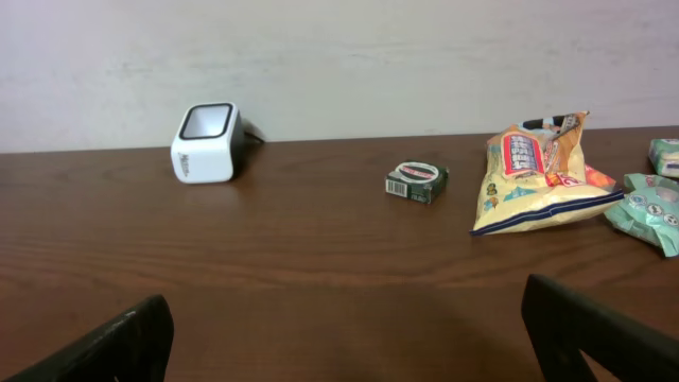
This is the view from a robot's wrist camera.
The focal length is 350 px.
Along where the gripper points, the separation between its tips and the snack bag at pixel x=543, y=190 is 9.7in.
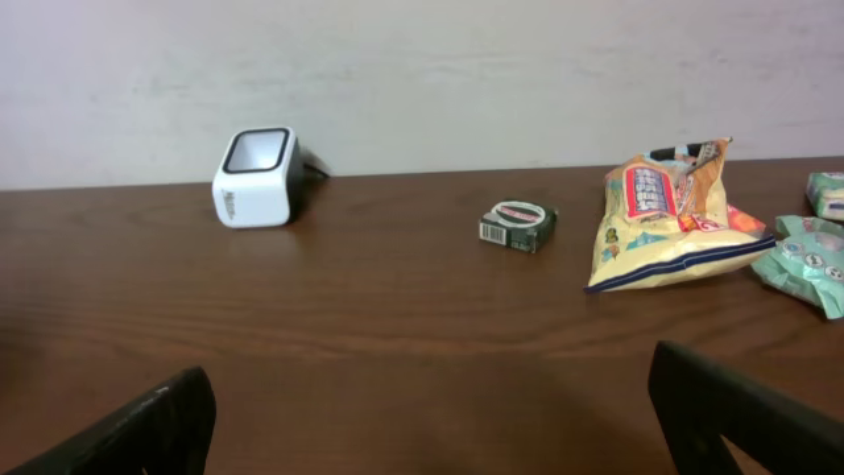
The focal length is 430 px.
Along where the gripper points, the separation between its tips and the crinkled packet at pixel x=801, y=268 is 8.7in.
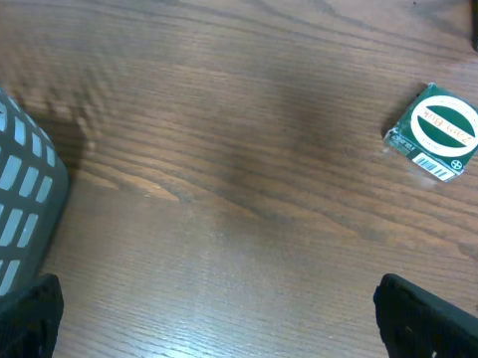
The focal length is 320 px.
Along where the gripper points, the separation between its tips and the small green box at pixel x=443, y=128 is 7.7in.
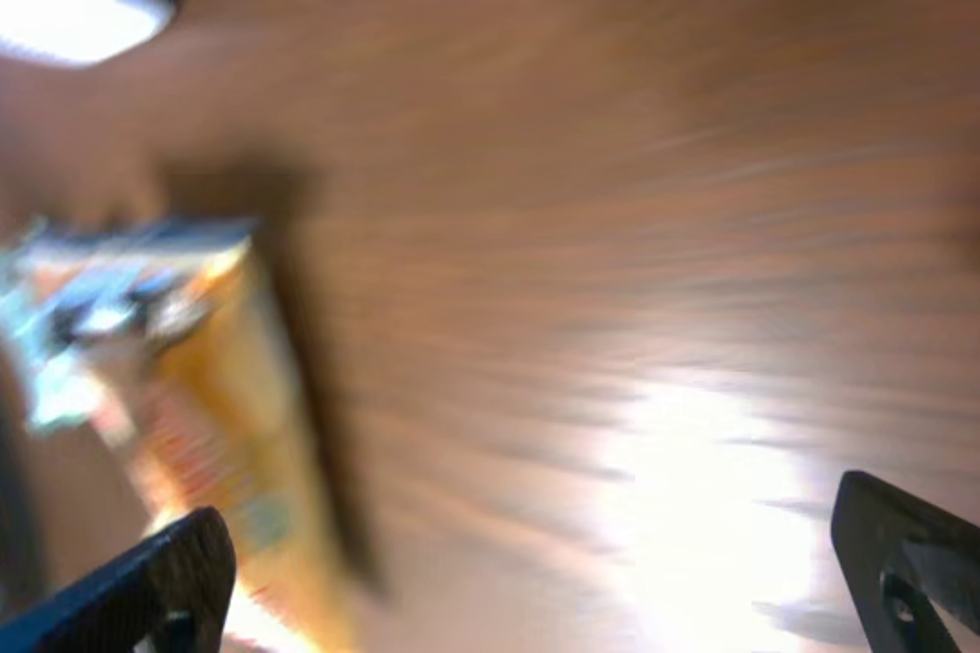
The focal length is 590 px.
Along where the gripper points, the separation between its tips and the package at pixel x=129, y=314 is 4.4in.
